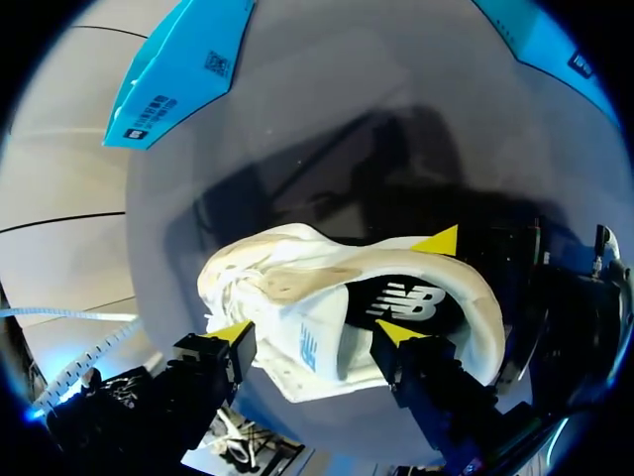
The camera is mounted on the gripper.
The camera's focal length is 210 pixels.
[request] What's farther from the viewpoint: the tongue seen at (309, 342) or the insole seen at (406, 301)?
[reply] the insole
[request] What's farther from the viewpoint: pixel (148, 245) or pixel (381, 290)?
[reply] pixel (148, 245)
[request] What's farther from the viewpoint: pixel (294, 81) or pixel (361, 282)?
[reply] pixel (294, 81)
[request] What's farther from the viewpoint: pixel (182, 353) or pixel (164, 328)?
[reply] pixel (164, 328)
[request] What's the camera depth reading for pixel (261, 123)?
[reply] 0.222 m
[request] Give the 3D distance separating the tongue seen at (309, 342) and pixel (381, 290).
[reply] 0.075 m
